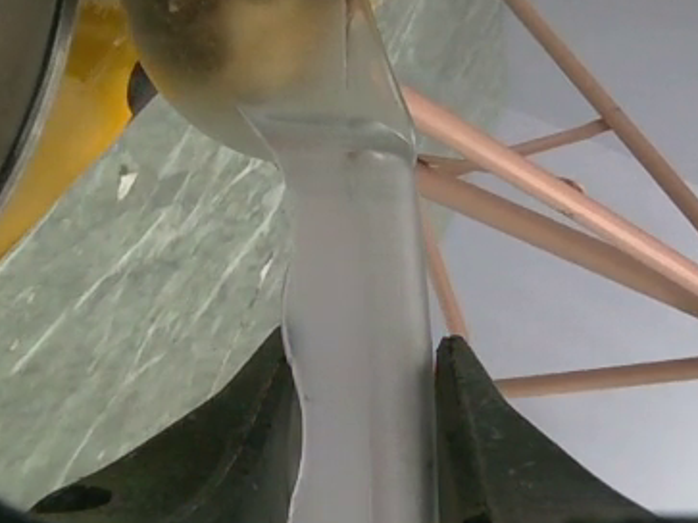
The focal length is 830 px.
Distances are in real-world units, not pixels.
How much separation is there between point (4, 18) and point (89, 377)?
7.87 inches

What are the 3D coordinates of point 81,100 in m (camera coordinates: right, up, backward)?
(-0.050, 0.030, -0.160)

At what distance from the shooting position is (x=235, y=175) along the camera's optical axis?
0.36 metres

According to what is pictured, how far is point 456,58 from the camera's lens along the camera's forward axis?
0.66 metres

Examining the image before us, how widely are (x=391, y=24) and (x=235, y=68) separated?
0.35 m

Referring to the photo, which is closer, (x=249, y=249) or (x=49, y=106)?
(x=49, y=106)

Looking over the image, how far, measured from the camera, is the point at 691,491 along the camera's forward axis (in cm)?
99.3

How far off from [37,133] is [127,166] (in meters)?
0.13

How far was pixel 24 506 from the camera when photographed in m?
0.32

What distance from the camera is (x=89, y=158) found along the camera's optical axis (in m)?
0.17

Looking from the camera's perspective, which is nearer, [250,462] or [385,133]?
[250,462]

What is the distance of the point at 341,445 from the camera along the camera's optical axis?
0.12 m

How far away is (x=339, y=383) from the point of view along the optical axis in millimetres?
123

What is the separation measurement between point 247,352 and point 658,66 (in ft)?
1.53

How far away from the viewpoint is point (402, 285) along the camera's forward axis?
0.412 feet

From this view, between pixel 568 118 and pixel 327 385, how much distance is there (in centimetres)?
94.0

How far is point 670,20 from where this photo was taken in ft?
2.06

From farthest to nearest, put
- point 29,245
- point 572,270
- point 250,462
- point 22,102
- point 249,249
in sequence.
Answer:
point 572,270 > point 249,249 > point 29,245 > point 22,102 > point 250,462

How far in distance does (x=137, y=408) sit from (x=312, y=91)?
274 mm

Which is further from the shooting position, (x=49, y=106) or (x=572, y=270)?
(x=572, y=270)

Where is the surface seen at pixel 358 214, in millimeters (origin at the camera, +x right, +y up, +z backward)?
(2, 7, -127)

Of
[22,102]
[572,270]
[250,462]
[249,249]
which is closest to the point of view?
[250,462]

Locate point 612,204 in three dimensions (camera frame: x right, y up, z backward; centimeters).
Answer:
(33.8, 7.3, -103.8)
